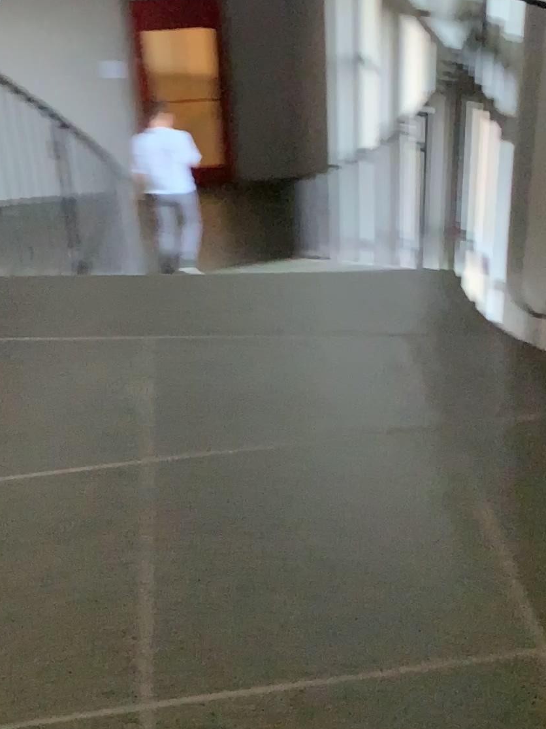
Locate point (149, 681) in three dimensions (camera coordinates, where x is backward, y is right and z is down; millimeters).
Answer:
(-1936, -220, 566)

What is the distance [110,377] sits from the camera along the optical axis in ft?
9.07

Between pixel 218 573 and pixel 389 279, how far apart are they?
4.08 ft

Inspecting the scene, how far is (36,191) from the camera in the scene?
374 cm

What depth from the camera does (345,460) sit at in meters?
2.43

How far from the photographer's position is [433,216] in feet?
15.3

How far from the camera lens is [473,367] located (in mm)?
2721

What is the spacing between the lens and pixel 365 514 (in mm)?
2278

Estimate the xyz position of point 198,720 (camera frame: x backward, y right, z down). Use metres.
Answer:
(-1.87, -0.13, 0.61)

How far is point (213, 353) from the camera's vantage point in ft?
9.31

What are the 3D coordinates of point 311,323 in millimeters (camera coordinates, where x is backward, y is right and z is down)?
(-2929, 108, -115)

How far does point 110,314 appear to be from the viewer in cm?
301

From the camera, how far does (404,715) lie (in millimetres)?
1846
